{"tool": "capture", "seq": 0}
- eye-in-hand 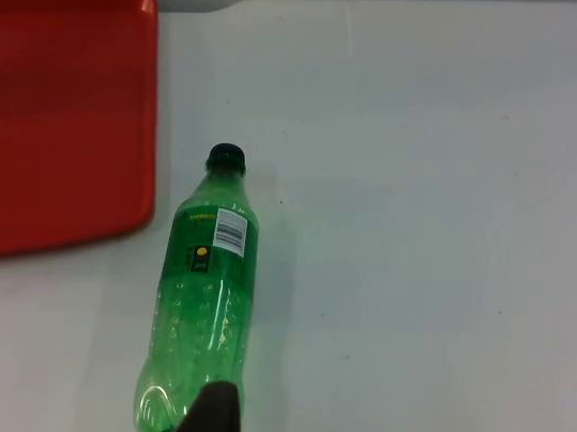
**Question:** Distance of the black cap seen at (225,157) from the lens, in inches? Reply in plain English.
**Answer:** It's 19.9 inches away.

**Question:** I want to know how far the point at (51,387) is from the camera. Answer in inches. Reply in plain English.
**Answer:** The depth is 16.3 inches.

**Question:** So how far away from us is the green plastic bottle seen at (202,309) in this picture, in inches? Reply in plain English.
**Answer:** Close to 15.3 inches.

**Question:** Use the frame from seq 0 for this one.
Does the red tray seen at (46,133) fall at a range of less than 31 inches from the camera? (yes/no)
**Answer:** Yes

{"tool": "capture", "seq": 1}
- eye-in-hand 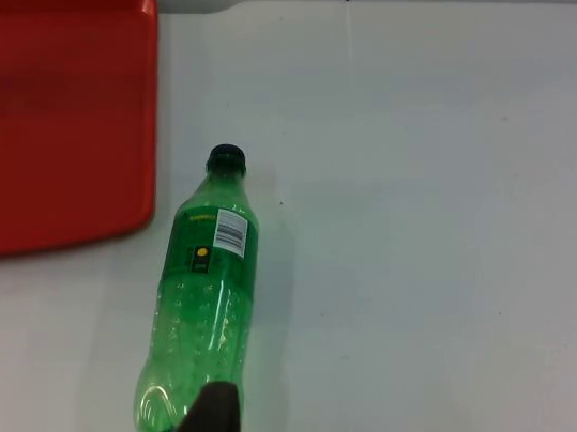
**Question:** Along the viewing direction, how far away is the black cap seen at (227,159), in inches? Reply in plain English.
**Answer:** Roughly 19.9 inches from the viewpoint.

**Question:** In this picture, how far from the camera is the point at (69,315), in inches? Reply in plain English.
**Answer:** Maybe 17.8 inches.

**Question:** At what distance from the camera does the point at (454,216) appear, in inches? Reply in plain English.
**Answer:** Estimated at 20.8 inches.

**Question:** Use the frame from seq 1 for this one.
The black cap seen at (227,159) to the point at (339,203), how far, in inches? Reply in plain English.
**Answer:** The distance is about 3.9 inches.

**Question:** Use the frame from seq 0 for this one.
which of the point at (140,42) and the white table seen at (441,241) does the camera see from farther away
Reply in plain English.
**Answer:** It's the point at (140,42).

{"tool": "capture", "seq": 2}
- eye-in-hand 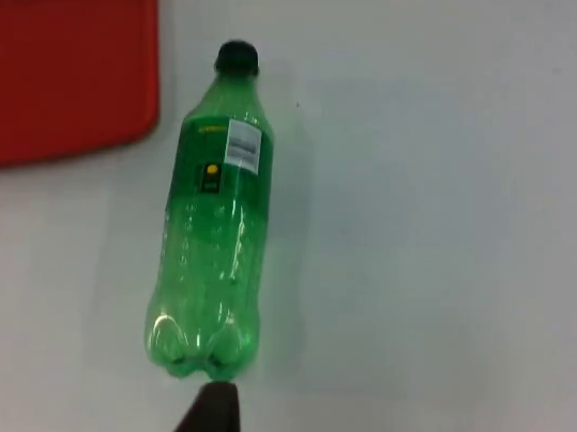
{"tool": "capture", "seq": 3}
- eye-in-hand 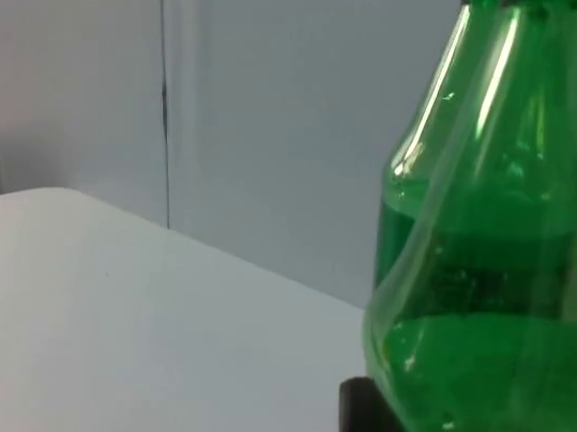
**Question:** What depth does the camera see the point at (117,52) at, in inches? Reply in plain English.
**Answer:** That's 25.6 inches.

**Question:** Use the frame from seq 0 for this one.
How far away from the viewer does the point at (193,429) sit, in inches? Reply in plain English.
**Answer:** It's 3.7 inches away.

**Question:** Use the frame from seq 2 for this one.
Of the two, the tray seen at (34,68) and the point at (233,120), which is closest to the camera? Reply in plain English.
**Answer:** The point at (233,120), I think.

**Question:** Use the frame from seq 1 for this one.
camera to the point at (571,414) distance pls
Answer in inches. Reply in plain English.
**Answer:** 16.4 inches, roughly.

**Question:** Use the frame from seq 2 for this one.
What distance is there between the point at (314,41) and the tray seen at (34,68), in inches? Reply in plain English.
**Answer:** It comes to 8.5 inches.

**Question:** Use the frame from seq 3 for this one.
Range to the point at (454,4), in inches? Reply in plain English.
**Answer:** Looks like 16.0 inches.

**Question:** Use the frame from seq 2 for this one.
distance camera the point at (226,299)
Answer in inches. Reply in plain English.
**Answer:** 13.8 inches from the camera.

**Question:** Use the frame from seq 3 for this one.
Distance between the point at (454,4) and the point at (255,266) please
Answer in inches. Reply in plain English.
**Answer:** Somewhere around 10.9 inches.

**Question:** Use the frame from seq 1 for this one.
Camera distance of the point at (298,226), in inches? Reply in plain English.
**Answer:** Roughly 20.3 inches.

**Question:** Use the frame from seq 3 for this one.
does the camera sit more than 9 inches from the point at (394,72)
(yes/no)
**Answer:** Yes

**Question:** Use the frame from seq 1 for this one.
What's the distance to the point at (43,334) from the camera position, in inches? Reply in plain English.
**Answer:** 17.4 inches from the camera.

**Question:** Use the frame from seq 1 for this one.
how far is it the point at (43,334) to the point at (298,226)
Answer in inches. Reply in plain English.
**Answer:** Straight line: 8.0 inches.

